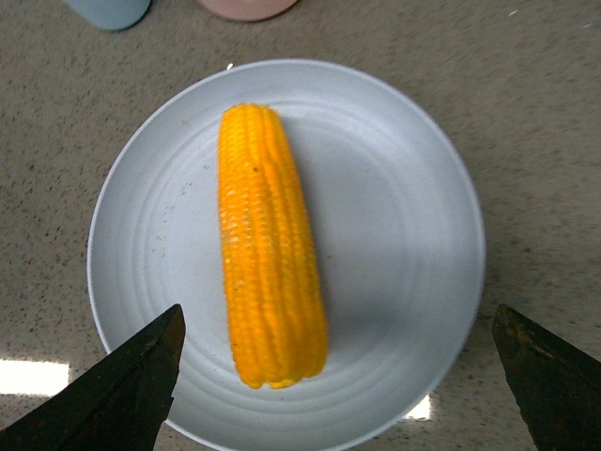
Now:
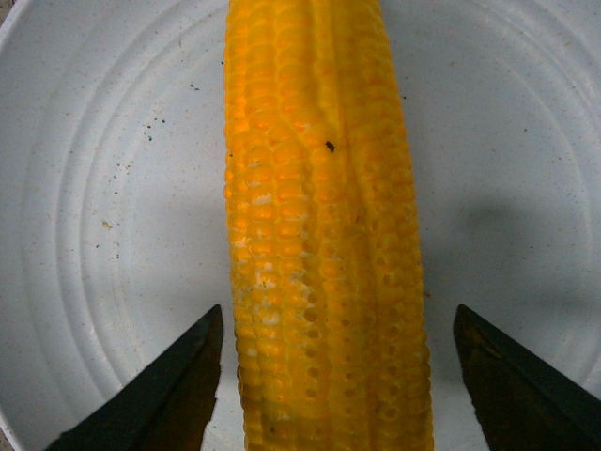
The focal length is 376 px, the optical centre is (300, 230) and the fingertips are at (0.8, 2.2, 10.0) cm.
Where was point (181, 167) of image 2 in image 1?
[198, 205]
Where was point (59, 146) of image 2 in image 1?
[139, 198]
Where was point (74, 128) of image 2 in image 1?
[147, 189]
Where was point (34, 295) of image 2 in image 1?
[119, 275]
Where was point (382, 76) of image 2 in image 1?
[277, 143]
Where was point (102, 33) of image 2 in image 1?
[165, 145]
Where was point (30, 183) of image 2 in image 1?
[124, 216]
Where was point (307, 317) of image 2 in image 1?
[248, 234]
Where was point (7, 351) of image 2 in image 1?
[104, 301]
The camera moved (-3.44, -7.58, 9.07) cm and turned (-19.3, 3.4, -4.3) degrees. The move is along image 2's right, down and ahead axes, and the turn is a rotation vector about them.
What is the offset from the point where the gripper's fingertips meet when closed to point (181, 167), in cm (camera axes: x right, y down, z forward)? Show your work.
Same point in image 1: (198, 205)
Lens distortion: small
Corrected for the turn = (198, 205) rotated by (19.3, -3.4, 4.3) degrees = (171, 58)
Parallax in y = 58 - 167 = -109 px
Pixels from centre = 58 - 230 = -172 px
Depth = (focal length × move down - pixels from centre × move ahead) / parallax = (376 × (-7.58) - (-172) × 9.07) / (-109) = (-2850.08 - (-1560.04)) / (-109) = -1290.04 / (-109) = 11.8 cm
Right of the camera = (x - centre x) × depth / focal length = (181 - 300) × 11.8 / 376 = -3.7 cm
Down from the camera = (y - centre y) × depth / focal length = (167 - 230) × 11.8 / 376 = -2.0 cm
Offset = (right, down, depth) - fingertips = (-3.7, -2.0, 11.8) - (0.8, 2.2, 10.0) = (-4.5, -4.2, 1.8) cm
Between the fingers? no
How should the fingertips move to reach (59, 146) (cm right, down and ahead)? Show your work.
Same point in image 1: (139, 198)
Lens distortion: small
Corrected for the turn = (139, 198) rotated by (19.3, -3.4, 4.3) degrees = (102, 43)
Parallax in y = 43 - 146 = -103 px
Pixels from centre = 43 - 230 = -187 px
Depth = (focal length × move down - pixels from centre × move ahead) / parallax = (376 × (-7.58) - (-187) × 9.07) / (-103) = (-2850.08 - (-1696.09)) / (-103) = -1153.99 / (-103) = 11.2 cm
Right of the camera = (x - centre x) × depth / focal length = (59 - 300) × 11.2 / 376 = -7.2 cm
Down from the camera = (y - centre y) × depth / focal length = (146 - 230) × 11.2 / 376 = -2.5 cm
Offset = (right, down, depth) - fingertips = (-7.2, -2.5, 11.2) - (0.8, 2.2, 10.0) = (-8.0, -4.7, 1.2) cm
Between the fingers? no
